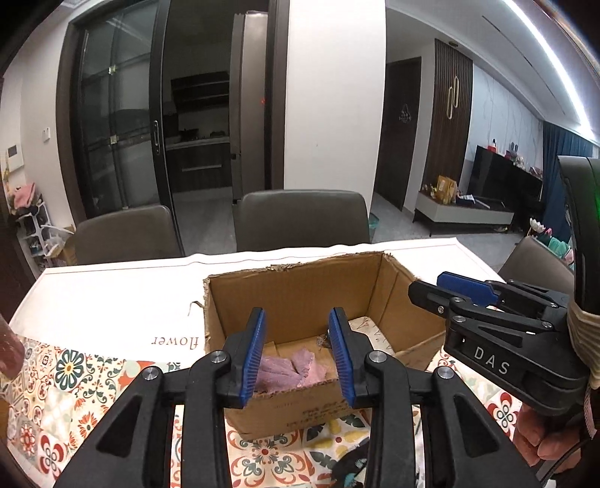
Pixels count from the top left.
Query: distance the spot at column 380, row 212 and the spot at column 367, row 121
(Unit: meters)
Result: 1.708 meters
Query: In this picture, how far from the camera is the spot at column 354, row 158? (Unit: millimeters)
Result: 1285 millimeters
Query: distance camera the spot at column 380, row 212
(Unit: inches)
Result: 107.5 inches
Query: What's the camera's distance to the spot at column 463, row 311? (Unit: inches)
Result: 3.9 inches
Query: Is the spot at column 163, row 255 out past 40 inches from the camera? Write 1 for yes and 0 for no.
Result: 0
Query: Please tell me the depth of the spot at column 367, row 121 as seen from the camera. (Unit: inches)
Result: 45.6 inches
